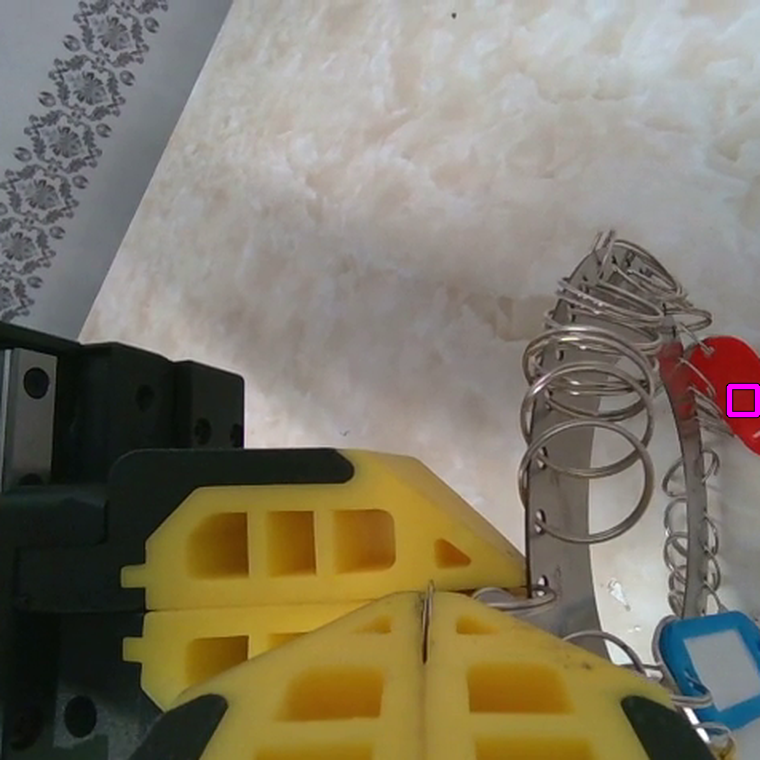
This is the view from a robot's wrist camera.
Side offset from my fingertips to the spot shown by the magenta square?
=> Right 0.107 m.
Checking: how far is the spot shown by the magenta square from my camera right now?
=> 0.209 m.
